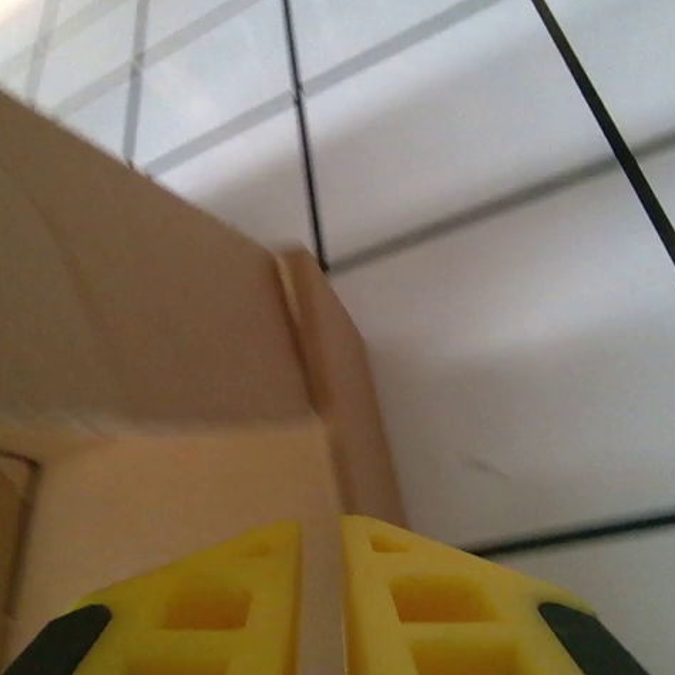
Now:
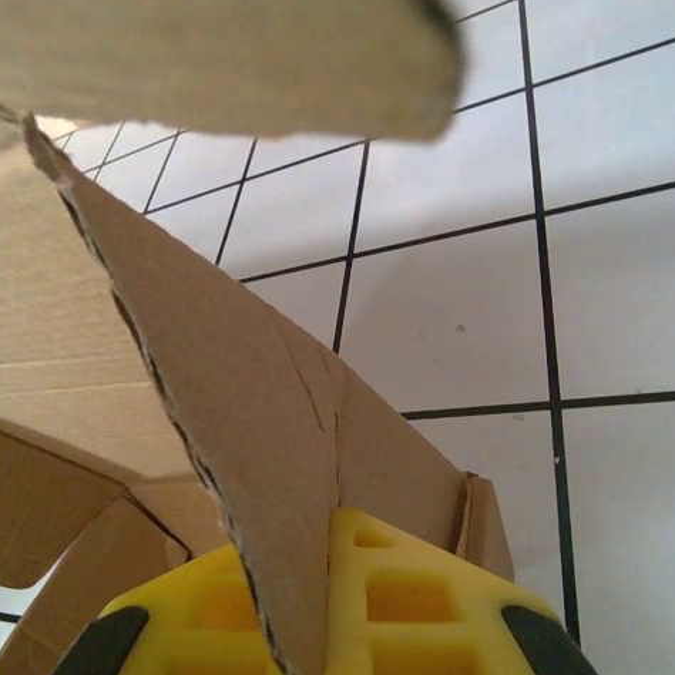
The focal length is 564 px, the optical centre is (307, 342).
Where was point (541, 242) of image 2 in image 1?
[301, 120]
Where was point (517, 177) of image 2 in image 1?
[276, 64]
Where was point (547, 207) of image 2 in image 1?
[304, 85]
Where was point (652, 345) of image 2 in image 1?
[405, 190]
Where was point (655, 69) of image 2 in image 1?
out of view
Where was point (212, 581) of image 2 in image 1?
on the gripper
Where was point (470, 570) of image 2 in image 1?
on the gripper
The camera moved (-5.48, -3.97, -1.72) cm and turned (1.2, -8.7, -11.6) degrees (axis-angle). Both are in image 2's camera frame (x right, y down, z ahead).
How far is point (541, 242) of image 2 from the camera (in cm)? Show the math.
Same point in image 1: (301, 120)
Lens distortion: small
With the camera's turn undone = (301, 120) rotated by (-1.2, 8.7, 11.6) degrees = (431, 142)
Parallax in x = 431 − 541 = -110 px
Pixels from centre = 431 − 307 = 124 px
Depth = (focal length × move right − pixels from centre × move ahead) / parallax = (564 × (-5.48) − 124 × (-1.72)) / (-110) = (-3090.72 − (-213.28)) / (-110) = -2877.44 / (-110) = 26.2 cm
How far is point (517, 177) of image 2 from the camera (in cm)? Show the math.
Same point in image 1: (276, 64)
Lens distortion: small
With the camera's turn undone = (276, 64) rotated by (-1.2, 8.7, 11.6) degrees = (417, 84)
Parallax in x = 417 − 517 = -100 px
Pixels from centre = 417 − 307 = 110 px
Depth = (focal length × move right − pixels from centre × move ahead) / parallax = (564 × (-5.48) − 110 × (-1.72)) / (-100) = (-3090.72 − (-189.2)) / (-100) = -2901.52 / (-100) = 29.0 cm
